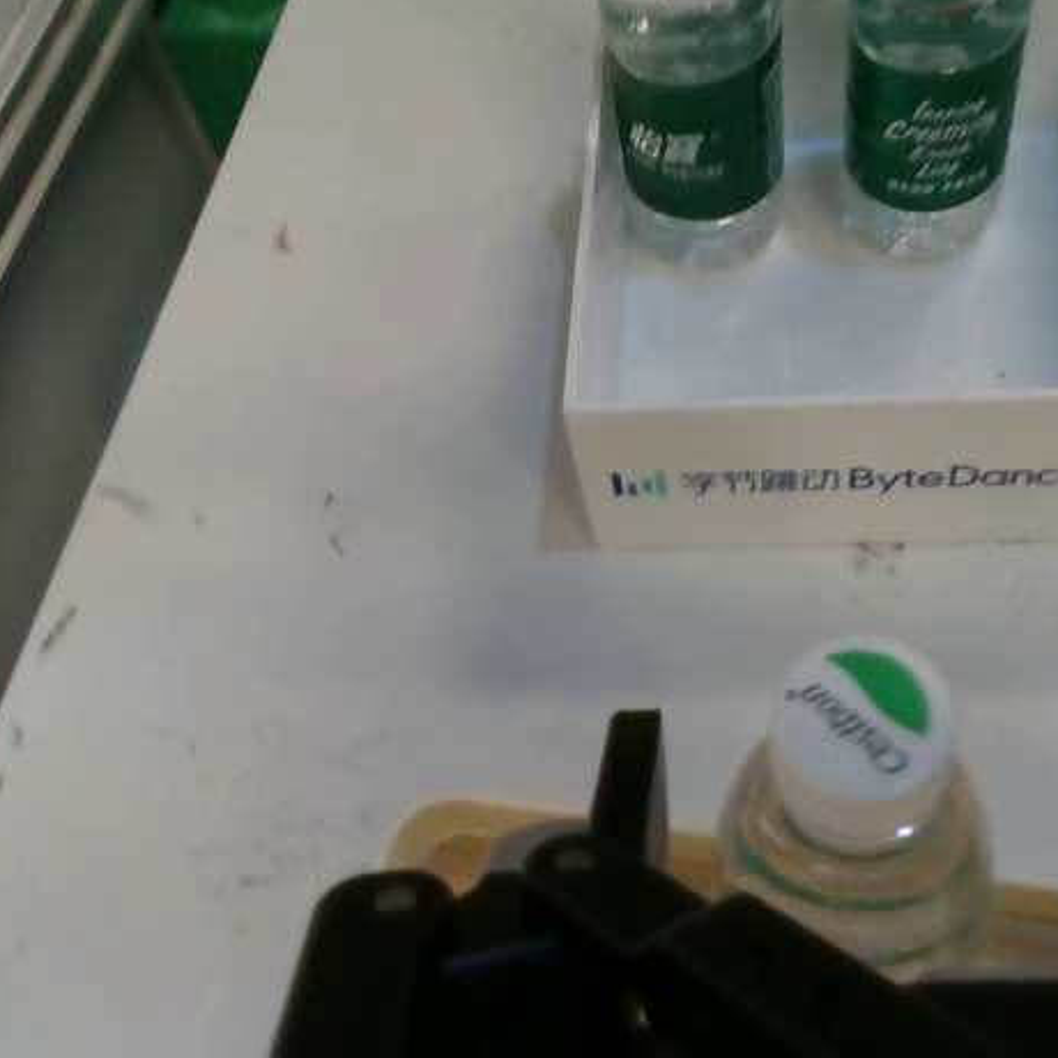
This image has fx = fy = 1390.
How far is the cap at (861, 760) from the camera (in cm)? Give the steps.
Actual size ≈ 3.6 cm
Opposite edges: (861, 638), (861, 849)
Size in the image = 849 − 638 = 211 px
Distance from the camera = focal length × actual size / size in the image = 1390 × 3.6 / 211 = 23.7 cm
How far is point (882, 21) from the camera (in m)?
0.450
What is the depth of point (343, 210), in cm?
58.3
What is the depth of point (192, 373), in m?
0.542
